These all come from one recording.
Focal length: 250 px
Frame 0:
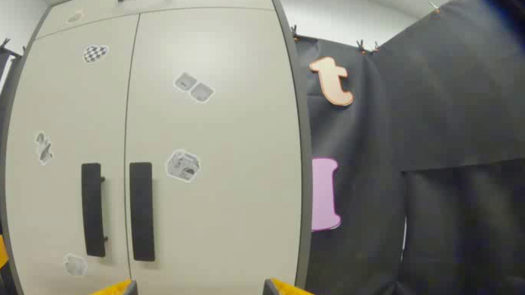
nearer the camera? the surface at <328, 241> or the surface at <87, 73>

surface at <87, 73>

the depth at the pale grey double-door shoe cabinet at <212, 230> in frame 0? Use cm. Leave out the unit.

31.5

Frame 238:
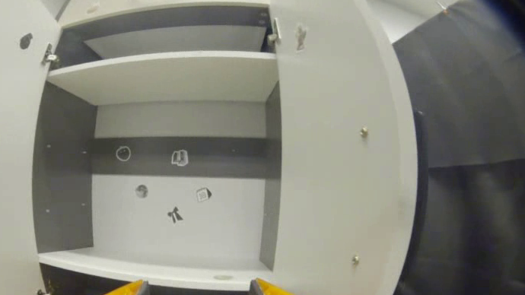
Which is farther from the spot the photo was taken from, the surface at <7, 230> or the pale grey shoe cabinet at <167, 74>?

pale grey shoe cabinet at <167, 74>

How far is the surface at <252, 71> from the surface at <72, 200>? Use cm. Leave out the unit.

56.0

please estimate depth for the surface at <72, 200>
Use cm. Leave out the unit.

46.8

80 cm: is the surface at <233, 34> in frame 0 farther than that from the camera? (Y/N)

N

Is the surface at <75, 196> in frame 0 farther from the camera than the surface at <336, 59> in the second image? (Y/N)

Y

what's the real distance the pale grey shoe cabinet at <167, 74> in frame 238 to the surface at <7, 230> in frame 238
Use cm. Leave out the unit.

47.9

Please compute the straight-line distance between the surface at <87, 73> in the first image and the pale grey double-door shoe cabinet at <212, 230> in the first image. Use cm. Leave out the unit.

35.7

